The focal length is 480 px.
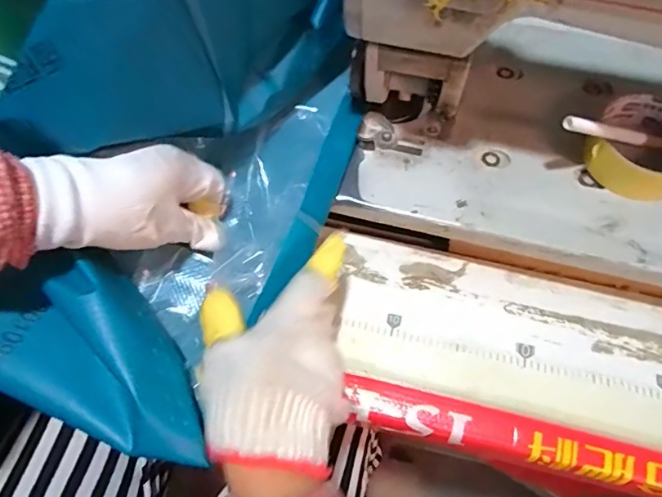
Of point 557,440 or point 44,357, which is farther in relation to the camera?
point 557,440

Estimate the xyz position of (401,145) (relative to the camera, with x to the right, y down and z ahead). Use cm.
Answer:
(5.6, -8.1, 38.1)

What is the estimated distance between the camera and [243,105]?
0.35m

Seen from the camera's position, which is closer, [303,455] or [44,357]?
[303,455]

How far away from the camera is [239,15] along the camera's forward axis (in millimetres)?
309

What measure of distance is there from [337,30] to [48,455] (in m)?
0.43

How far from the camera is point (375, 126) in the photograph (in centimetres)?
38.7

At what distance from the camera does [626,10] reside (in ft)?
0.82

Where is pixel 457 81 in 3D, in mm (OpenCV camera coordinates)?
(88, -116, 334)

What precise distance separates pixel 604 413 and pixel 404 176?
22.4 cm

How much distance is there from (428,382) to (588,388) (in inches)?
4.65

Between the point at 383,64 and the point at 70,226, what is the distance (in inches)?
8.87

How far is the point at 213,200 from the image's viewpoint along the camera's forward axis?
0.35 metres

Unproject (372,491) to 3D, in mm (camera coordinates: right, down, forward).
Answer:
(86, 507, 971)

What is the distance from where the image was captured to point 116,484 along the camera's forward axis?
438mm

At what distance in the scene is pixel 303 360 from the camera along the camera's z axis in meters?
0.27

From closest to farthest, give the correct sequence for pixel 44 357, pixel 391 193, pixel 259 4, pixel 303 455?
pixel 303 455, pixel 44 357, pixel 259 4, pixel 391 193

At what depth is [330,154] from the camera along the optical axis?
36.9 centimetres

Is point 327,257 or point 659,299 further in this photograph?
point 659,299

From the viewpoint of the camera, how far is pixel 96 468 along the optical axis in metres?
0.42

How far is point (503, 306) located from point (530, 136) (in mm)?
141

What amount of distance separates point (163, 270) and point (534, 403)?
281 mm

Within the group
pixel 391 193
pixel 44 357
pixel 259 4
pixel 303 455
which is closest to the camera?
pixel 303 455
